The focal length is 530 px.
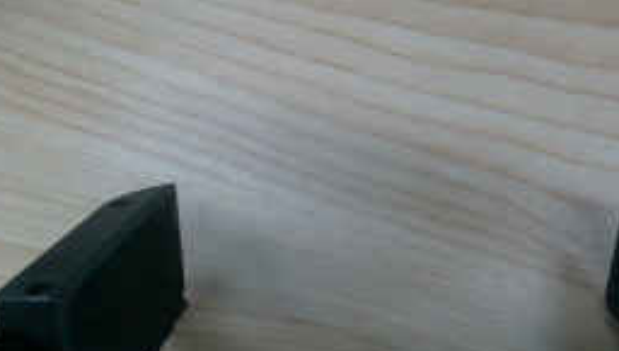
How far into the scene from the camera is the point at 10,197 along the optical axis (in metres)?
0.119

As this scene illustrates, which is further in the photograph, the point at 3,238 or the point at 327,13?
the point at 327,13

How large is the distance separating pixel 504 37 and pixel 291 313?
0.283ft

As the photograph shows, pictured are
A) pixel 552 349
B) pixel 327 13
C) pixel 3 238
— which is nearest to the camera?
pixel 552 349

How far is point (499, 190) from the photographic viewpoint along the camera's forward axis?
0.363 ft

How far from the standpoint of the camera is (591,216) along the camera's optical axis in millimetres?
106

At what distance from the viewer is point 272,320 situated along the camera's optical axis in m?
0.101

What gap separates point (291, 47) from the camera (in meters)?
0.134

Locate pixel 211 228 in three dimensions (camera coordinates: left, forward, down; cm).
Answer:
(2.0, 11.2, 1.1)

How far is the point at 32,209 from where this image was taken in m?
0.117

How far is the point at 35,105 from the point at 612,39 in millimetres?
144

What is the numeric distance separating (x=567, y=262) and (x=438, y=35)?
64mm

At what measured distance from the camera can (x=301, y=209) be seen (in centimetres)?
11.2

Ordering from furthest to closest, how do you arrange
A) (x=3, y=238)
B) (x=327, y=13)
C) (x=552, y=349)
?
(x=327, y=13)
(x=3, y=238)
(x=552, y=349)

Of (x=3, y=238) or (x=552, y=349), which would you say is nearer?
(x=552, y=349)

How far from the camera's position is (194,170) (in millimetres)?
119

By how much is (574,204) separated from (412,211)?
0.034 meters

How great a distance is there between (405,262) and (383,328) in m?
0.014

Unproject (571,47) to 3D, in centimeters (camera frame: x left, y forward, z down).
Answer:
(-6.6, 12.8, -3.2)

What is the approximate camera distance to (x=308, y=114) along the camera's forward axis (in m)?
0.124

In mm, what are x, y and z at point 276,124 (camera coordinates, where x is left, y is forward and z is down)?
(7, 123, -12)

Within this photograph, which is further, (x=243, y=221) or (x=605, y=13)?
(x=605, y=13)

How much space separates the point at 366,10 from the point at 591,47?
5.7 cm
